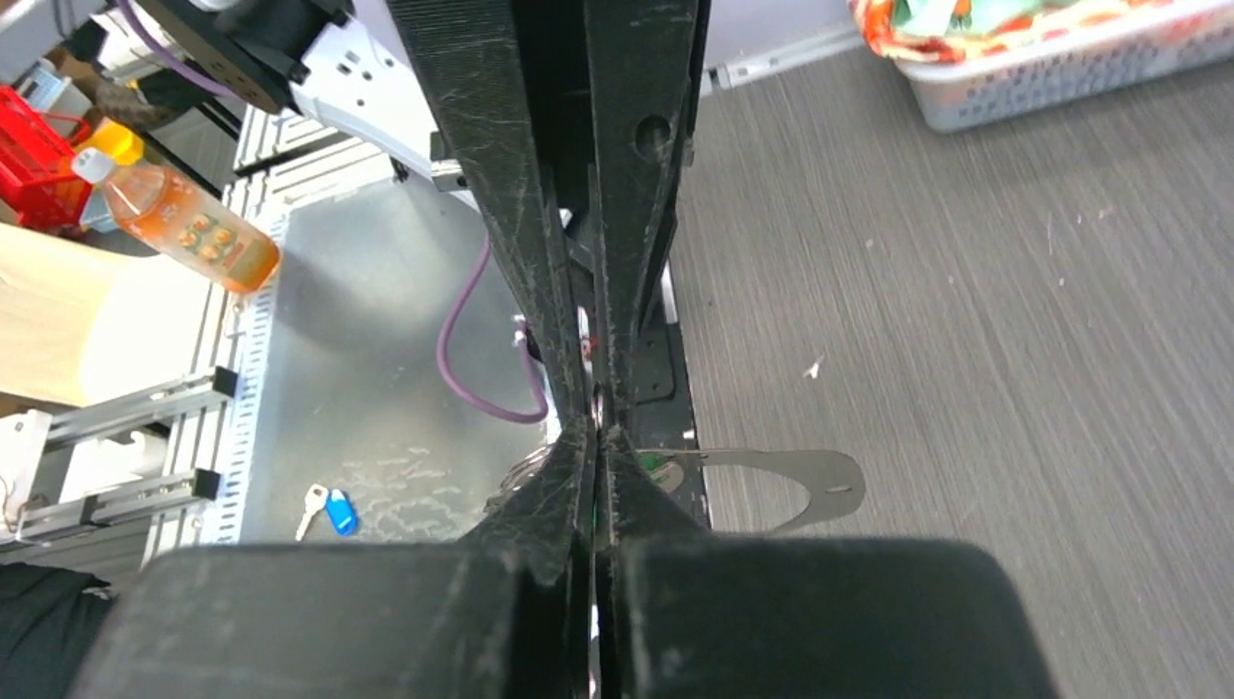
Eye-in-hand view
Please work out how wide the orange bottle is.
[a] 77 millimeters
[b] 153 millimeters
[a]
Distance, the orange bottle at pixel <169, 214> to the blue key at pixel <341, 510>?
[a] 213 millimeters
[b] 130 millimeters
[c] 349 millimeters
[c]
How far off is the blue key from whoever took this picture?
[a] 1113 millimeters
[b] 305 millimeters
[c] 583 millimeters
[c]
